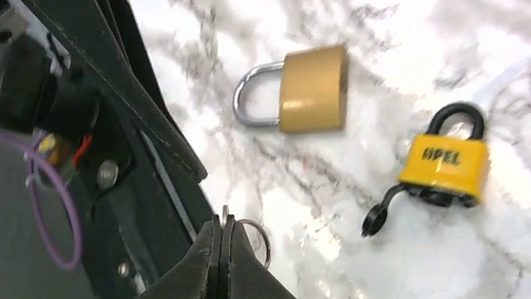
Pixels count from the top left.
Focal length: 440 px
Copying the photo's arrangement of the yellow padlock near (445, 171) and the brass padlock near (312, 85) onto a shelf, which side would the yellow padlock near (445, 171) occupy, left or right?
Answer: right
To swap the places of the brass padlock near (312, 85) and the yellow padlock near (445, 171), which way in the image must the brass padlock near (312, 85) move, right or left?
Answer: right
